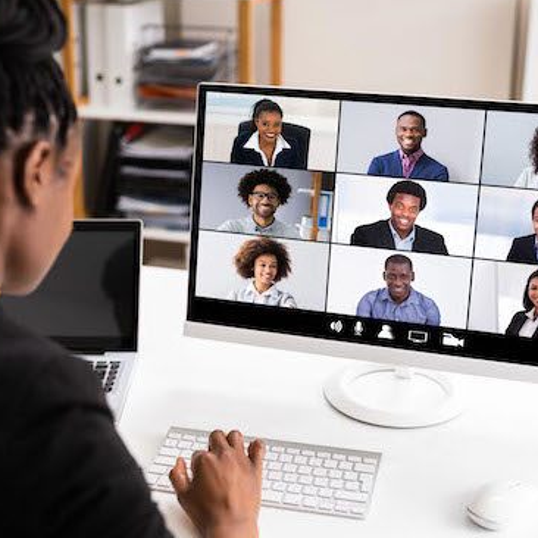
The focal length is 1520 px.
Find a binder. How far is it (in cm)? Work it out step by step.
Position in the image: (128, 44)
Edges: (113, 108), (138, 0)
Size in pixels = sqrt((138 - 113)^2 + (108 - 0)^2) = 111 px
Physical size: about 24.9 cm
Distance from the camera = focal length * physical size / size in pixels = 1520 * 24.9 / 111 = 341.0 cm
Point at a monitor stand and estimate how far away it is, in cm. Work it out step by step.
Position in the image: (393, 396)
Edges: (325, 388), (462, 404)
Size in pixels = sqrt((462 - 325)^2 + (404 - 388)^2) = 138 px
Physical size: about 18.1 cm
Distance from the camera = focal length * physical size / size in pixels = 1520 * 18.1 / 138 = 199.4 cm
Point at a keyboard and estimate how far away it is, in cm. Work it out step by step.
Position in the image: (287, 474)
Edges: (158, 453), (372, 485)
Size in pixels = sqrt((372 - 158)^2 + (485 - 453)^2) = 216 px
Physical size: about 26.0 cm
Distance from the camera = focal length * physical size / size in pixels = 1520 * 26.0 / 216 = 183.0 cm
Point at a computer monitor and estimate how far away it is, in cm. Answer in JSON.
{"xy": [419, 238], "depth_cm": 191.2}
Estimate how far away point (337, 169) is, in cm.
193.0
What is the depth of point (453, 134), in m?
1.889
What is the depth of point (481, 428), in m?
1.956
